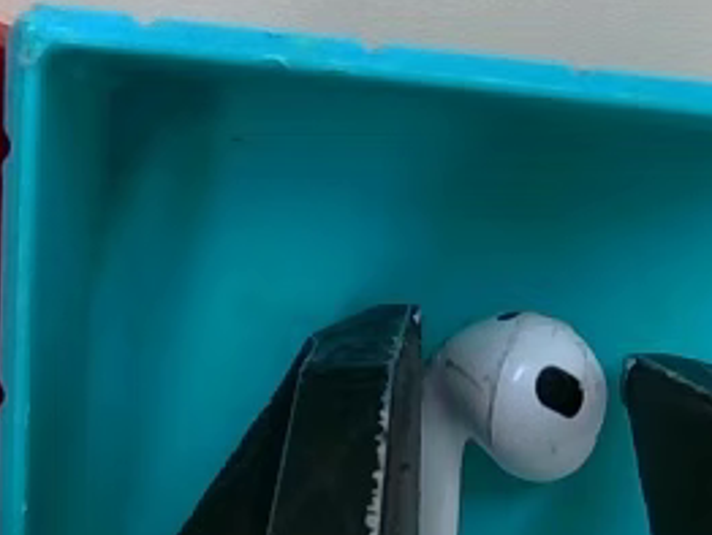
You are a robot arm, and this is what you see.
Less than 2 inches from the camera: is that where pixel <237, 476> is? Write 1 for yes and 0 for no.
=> 0
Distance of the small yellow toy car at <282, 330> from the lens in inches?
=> Not visible.
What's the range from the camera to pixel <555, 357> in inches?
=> Around 3.7 inches.
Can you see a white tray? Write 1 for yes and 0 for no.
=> 0
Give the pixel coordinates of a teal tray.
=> <164, 367>
